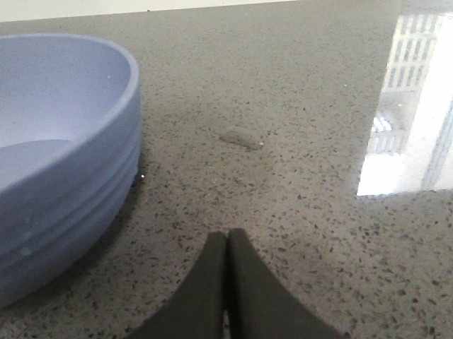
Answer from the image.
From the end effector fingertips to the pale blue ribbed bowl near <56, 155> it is 6.2 cm.
